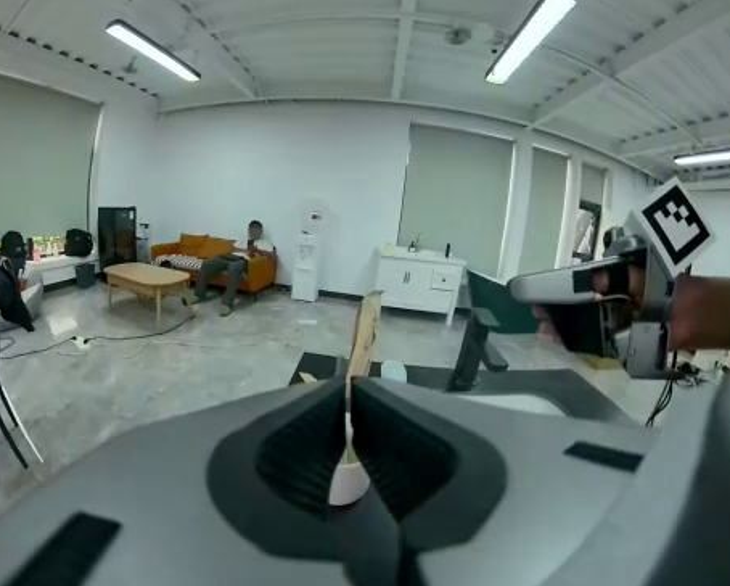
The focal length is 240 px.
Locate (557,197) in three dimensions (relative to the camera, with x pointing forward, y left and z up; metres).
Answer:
(2.928, -2.867, 1.304)

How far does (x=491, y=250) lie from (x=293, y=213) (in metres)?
2.798

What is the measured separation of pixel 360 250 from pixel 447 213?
127.2cm

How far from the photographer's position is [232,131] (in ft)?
8.952

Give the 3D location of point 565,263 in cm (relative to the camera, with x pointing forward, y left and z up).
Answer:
(314.4, -304.1, 35.8)

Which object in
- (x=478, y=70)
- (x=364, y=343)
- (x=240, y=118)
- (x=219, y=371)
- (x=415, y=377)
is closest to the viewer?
(x=364, y=343)

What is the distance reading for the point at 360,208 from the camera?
9.960 ft

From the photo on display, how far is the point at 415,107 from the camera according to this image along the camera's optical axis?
2.635m

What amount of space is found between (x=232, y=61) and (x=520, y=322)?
463.1 centimetres

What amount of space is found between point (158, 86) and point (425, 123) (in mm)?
4010

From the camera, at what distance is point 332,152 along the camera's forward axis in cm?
283.1

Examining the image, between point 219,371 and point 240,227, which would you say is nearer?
point 219,371

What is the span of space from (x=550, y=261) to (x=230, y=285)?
4347mm

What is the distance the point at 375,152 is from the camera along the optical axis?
282.8cm

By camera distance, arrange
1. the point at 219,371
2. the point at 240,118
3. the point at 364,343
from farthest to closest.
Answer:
1. the point at 240,118
2. the point at 219,371
3. the point at 364,343

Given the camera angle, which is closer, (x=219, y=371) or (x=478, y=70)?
(x=219, y=371)

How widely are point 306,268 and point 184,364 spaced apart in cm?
179.3

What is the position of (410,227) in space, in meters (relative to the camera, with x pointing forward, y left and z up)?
(3.128, -0.619, 0.855)

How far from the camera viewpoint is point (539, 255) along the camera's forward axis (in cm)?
318.6

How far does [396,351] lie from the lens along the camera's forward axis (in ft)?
7.163

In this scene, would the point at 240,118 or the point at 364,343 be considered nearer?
the point at 364,343

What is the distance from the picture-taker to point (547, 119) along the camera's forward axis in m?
2.187

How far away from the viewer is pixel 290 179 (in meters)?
2.935
